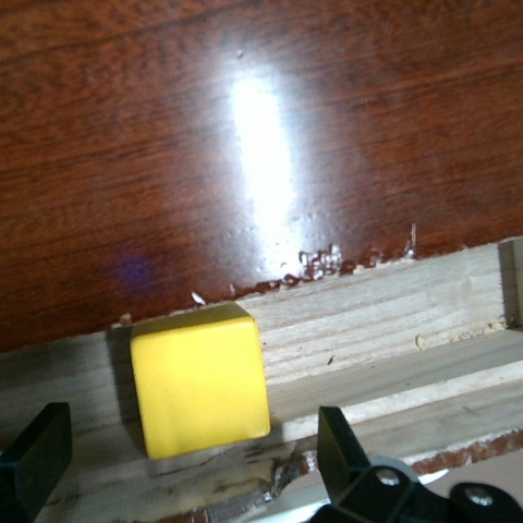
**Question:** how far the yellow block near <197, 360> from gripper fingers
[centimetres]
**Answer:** 2.3

